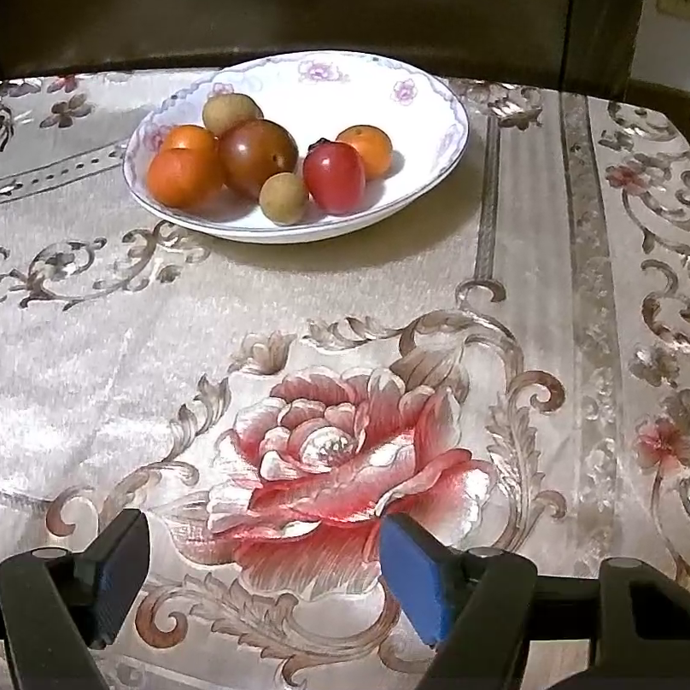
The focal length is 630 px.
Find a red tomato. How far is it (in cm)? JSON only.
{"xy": [331, 168], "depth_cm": 28.0}
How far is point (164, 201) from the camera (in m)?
0.28
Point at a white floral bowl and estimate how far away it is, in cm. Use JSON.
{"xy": [312, 95], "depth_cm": 35.8}
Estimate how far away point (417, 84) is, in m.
0.32
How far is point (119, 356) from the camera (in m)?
0.27
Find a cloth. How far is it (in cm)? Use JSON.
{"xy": [559, 314], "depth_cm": 24.7}
